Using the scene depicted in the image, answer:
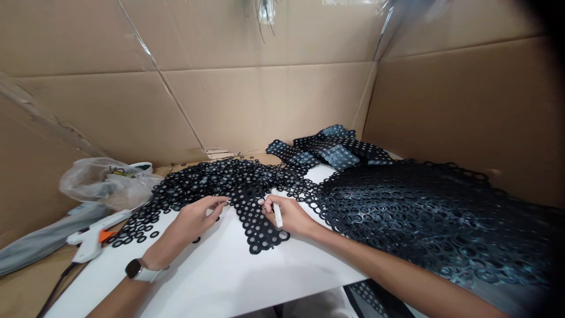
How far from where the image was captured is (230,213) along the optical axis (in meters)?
0.401

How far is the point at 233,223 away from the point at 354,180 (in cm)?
39.2

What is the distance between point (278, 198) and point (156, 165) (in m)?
0.609

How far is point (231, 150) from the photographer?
0.668 meters

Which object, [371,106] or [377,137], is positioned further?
[377,137]

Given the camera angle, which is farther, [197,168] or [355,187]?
[197,168]

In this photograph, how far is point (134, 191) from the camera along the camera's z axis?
42.4cm

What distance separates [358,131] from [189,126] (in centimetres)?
78.1

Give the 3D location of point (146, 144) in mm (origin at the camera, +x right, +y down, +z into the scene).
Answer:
(-498, -64, 541)

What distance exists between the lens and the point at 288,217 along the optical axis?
294mm

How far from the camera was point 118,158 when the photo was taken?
54.3 cm

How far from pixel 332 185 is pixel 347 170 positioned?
12.8 cm

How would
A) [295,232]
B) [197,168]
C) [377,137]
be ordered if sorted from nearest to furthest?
[295,232]
[197,168]
[377,137]

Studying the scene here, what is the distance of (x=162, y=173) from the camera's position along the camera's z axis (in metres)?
0.598

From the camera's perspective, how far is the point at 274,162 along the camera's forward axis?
0.621 m

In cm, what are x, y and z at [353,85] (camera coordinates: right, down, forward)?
(30.4, -37.3, 55.8)

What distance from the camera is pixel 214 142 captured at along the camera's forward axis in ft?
2.040

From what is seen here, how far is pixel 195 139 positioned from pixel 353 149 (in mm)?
630

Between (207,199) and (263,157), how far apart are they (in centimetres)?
37.3

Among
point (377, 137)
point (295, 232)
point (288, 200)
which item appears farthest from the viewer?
point (377, 137)

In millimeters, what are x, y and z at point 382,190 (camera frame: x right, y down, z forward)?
(285, 119, 381)

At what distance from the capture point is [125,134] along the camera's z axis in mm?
489

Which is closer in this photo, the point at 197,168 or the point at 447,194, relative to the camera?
the point at 447,194
